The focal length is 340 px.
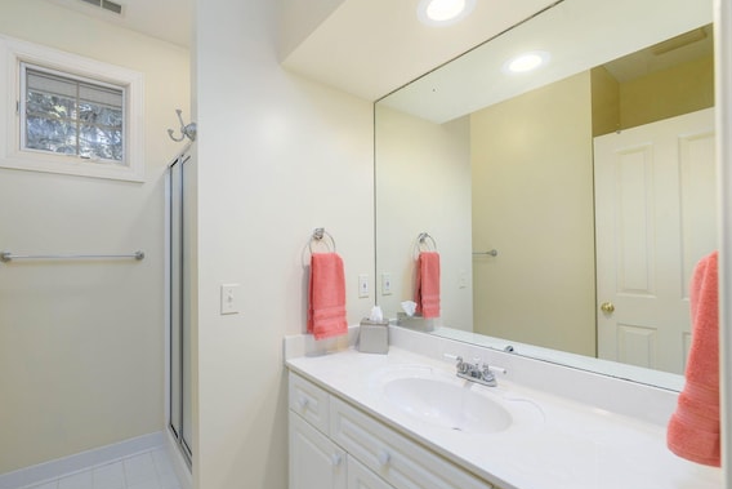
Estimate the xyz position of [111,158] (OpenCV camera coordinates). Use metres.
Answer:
(-1.66, -0.56, 2.24)

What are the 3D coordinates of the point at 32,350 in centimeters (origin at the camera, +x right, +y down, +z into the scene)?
(-189, 60, 192)

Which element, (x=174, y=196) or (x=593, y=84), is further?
(x=174, y=196)

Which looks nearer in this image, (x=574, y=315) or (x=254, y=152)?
(x=574, y=315)

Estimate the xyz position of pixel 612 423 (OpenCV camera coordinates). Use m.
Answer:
(0.69, 0.50, 0.92)

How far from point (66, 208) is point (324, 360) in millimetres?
1830

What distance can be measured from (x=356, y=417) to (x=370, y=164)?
4.04ft

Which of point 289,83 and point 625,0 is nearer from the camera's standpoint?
point 625,0

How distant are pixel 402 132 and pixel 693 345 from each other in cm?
155

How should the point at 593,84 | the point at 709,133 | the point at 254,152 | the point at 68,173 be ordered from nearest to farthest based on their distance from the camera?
the point at 709,133
the point at 593,84
the point at 254,152
the point at 68,173

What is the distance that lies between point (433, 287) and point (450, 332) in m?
0.25

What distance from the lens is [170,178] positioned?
2.23 m

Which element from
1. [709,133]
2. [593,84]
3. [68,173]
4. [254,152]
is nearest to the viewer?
[709,133]

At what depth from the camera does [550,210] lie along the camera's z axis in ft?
4.34

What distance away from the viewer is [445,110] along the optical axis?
67.7 inches

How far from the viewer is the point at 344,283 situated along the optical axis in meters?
1.66

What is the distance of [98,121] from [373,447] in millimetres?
2527

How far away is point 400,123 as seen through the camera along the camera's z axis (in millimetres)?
1876

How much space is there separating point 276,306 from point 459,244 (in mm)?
896

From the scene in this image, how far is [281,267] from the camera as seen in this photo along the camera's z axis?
5.01 feet

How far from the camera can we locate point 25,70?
1982 mm

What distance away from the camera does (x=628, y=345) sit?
3.48 feet

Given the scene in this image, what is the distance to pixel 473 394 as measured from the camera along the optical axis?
1.19 metres
